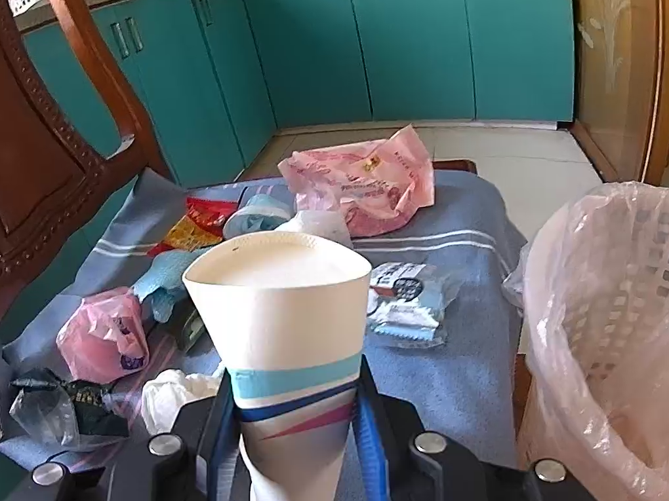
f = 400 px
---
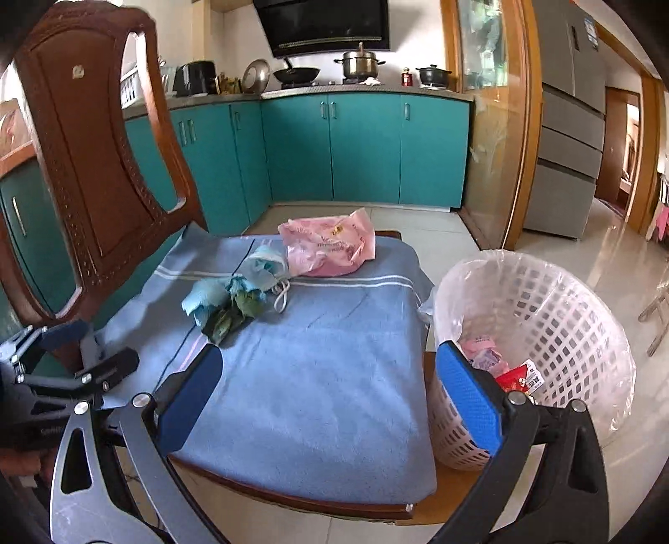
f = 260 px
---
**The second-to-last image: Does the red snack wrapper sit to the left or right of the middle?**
left

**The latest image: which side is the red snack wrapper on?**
right

